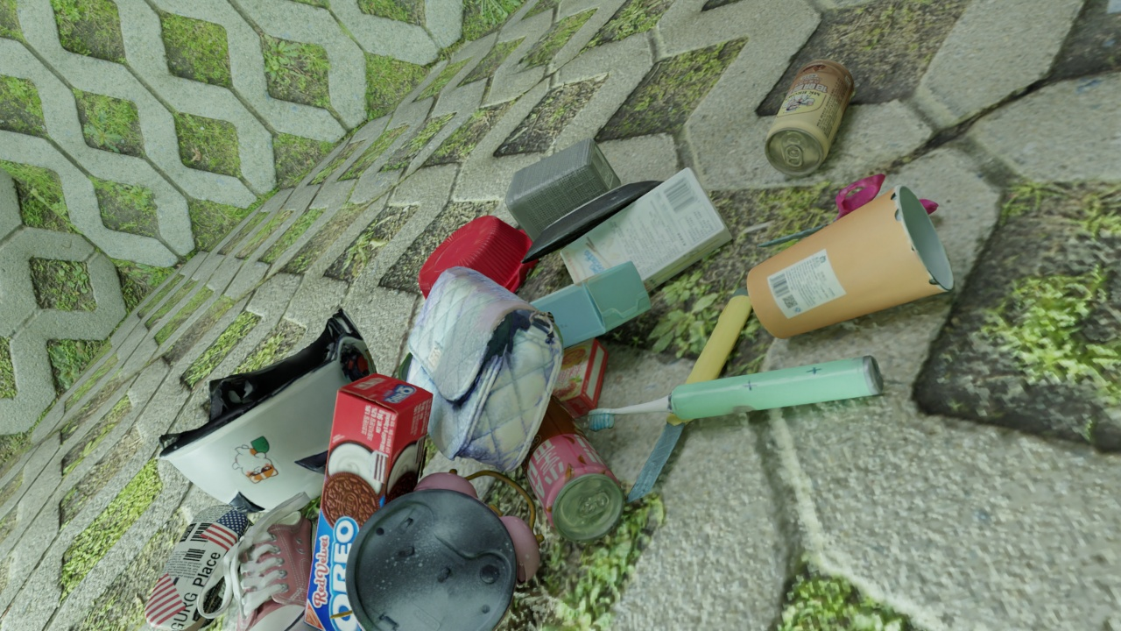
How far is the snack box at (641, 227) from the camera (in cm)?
79.3
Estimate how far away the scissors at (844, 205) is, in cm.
60.2
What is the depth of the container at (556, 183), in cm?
98.9
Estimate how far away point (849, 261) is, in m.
0.532
